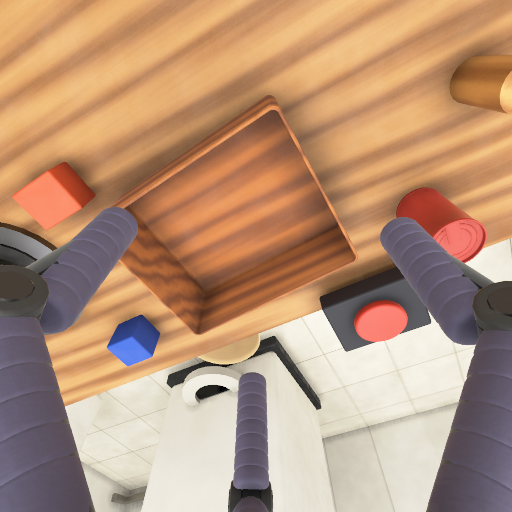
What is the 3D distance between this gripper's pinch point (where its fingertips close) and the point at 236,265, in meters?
0.315

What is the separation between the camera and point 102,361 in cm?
55.6

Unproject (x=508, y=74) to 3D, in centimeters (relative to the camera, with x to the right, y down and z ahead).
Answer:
(20.2, -14.6, 25.2)

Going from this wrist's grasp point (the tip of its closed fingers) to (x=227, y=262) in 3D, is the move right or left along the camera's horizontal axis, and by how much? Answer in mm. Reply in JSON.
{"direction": "left", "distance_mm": 40}

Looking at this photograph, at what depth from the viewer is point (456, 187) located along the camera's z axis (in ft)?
1.265

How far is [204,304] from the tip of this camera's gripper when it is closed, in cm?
32.5

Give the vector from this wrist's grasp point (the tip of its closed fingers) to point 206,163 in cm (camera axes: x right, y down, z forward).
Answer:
(-5.8, -12.2, 23.7)

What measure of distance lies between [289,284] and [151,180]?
0.622ft

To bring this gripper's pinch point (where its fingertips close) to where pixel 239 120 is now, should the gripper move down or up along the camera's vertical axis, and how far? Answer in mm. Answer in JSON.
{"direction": "up", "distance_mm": 141}

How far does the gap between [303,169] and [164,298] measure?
0.224 meters

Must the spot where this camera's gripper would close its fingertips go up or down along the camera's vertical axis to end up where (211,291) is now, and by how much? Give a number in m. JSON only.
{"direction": "down", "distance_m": 0.038}

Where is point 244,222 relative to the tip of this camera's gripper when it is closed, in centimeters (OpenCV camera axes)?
(-1.5, -5.7, 27.8)

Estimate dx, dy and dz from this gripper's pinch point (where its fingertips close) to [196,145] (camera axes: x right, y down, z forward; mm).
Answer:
(-64, -133, 209)

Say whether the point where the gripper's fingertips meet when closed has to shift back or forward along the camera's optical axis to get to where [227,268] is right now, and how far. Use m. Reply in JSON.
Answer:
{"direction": "forward", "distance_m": 0.317}

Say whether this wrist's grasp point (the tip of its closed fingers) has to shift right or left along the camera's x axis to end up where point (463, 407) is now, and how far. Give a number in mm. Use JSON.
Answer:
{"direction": "right", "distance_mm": 39}

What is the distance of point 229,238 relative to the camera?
0.420 m

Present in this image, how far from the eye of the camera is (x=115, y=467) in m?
2.246

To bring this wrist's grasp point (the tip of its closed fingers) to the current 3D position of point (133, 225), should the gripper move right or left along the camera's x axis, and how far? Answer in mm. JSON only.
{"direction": "left", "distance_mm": 42}

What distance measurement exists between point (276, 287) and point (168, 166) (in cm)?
18.3

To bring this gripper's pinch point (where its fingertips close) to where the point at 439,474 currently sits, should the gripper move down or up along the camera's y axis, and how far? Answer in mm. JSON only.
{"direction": "down", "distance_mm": 24}
